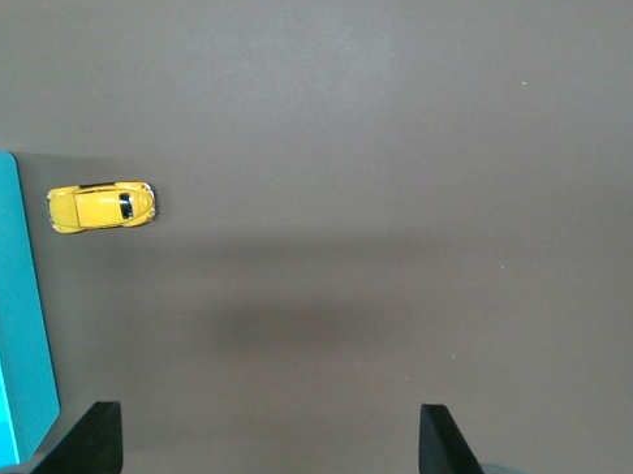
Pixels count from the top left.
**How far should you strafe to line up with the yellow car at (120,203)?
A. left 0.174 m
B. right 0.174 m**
A

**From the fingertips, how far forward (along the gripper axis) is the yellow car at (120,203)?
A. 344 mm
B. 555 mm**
A

